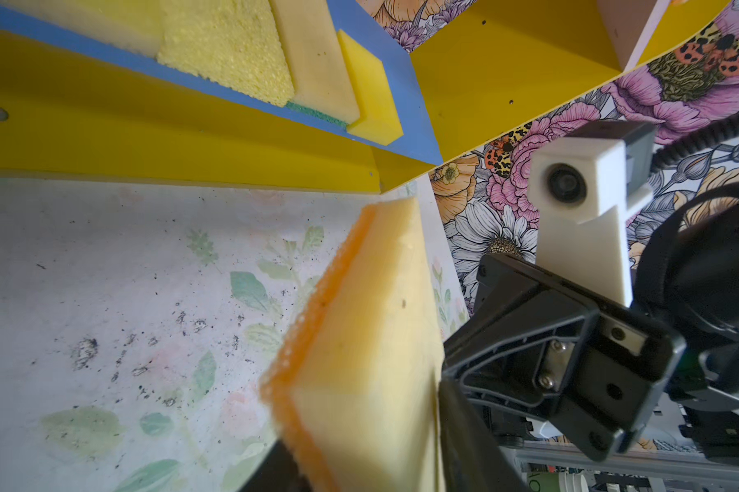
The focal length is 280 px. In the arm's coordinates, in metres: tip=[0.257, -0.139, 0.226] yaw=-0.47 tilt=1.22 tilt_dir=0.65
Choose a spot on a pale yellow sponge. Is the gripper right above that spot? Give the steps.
Pale yellow sponge: pixel (220, 43)
Where the gripper would land: (383, 397)
Offset right in the image: about -0.077 m
Offset up in the image: about 0.160 m
Image right, in the arm's axes = (cos(yaw), sin(yaw)) = (cos(-0.47), sin(-0.47)) = (0.892, -0.453)
Image up, in the arm's axes = (-sin(yaw), cos(yaw)) = (0.453, 0.892)
Move = offset right * image right + offset up * image up = -0.077 * (0.892, -0.453) + 0.160 * (0.453, 0.892) = (0.004, 0.178) m
Target = tip + move = (0.257, -0.139) + (0.004, 0.178) = (0.261, 0.039) m
Distance to move = sqrt(0.004^2 + 0.178^2) = 0.178 m
Lined up (within 0.02 m)? 0.178 >= 0.02, so no
